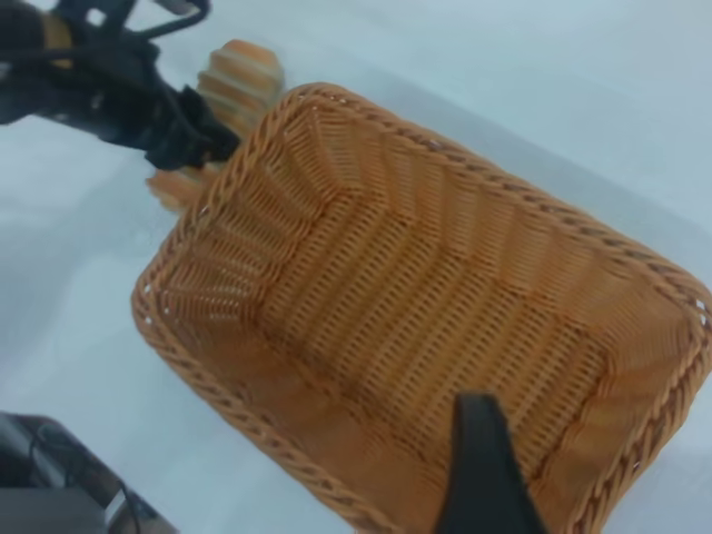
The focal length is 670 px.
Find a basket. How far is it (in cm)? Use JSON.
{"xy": [362, 273], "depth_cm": 46.5}
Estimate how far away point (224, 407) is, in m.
0.384
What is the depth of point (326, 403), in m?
0.432
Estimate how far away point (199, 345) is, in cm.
41.5
